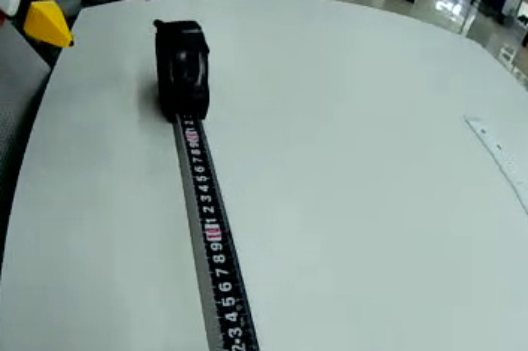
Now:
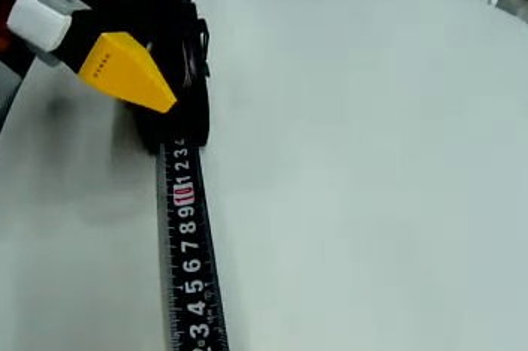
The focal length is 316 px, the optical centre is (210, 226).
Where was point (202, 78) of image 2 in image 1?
[203, 77]
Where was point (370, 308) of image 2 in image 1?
[307, 212]
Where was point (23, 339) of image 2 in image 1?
[72, 234]
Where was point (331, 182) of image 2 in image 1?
[281, 145]
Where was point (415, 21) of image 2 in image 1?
[361, 44]
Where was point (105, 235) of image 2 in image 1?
[135, 169]
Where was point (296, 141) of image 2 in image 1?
[259, 121]
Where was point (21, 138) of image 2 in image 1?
[61, 112]
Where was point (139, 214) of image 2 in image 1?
[158, 158]
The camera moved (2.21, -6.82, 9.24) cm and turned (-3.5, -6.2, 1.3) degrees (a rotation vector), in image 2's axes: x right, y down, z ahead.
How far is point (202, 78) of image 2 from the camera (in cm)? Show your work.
Match in image 1: (203, 77)
Lens distortion: too large to triangulate
Depth by eye: about 15.8 cm
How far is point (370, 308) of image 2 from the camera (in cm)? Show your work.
Match in image 1: (307, 212)
Lens distortion: too large to triangulate
Depth by eye: about 13.9 cm
